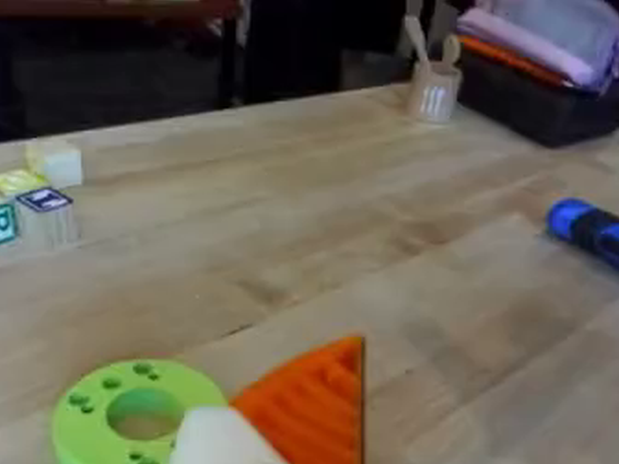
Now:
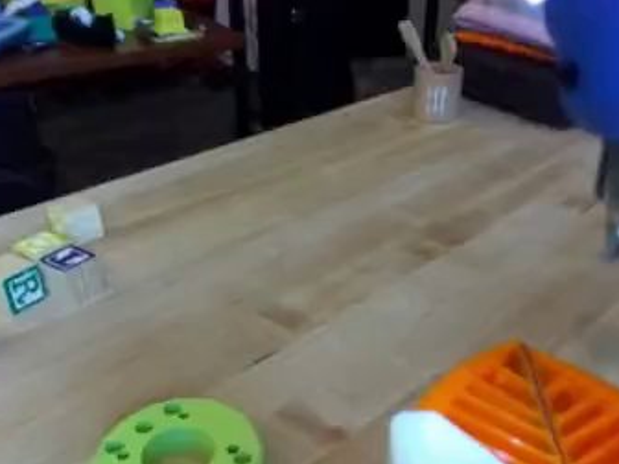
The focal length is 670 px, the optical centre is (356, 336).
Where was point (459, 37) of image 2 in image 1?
[462, 42]
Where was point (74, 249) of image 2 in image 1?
[52, 192]
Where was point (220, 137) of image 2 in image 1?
[201, 104]
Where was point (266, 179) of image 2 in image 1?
[255, 151]
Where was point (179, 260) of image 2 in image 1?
[160, 220]
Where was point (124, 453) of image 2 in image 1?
[88, 407]
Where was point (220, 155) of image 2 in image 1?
[210, 120]
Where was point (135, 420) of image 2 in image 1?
[103, 375]
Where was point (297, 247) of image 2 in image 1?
[281, 224]
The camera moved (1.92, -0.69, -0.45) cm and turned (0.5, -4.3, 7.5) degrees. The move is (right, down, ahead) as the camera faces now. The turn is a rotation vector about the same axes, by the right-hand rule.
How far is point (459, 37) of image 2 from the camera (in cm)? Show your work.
In image 1: (462, 42)
Lens distortion: small
Corrected for the turn = (462, 42) rotated by (-0.5, 4.3, -7.5) degrees = (474, 31)
Disparity in x = 474 − 459 = 15 px
Pixels from centre = 474 − 356 = 118 px
Depth = (focal length × move right − pixels from centre × move ahead) / disparity = (670 × 1.92 − 118 × (-0.45)) / 15 = (1286.4 − (-53.1)) / 15 = 1339.5 / 15 = 89.3 cm
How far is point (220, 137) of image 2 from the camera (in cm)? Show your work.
In image 1: (201, 104)
Lens distortion: small
Corrected for the turn = (201, 104) rotated by (-0.5, 4.3, -7.5) degrees = (226, 133)
Disparity in x = 226 − 220 = 6 px, too small to triangulate
Depth by eye ≈ 303.8 cm
